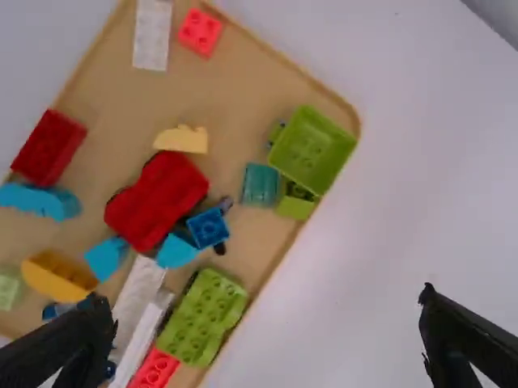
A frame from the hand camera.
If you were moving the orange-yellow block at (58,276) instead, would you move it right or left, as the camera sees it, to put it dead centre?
Right
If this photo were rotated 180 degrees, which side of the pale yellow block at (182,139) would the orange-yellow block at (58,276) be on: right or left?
Right
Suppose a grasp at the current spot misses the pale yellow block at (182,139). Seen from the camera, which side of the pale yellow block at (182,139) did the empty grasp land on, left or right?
Right
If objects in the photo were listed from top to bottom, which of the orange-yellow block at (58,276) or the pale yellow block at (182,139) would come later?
The orange-yellow block
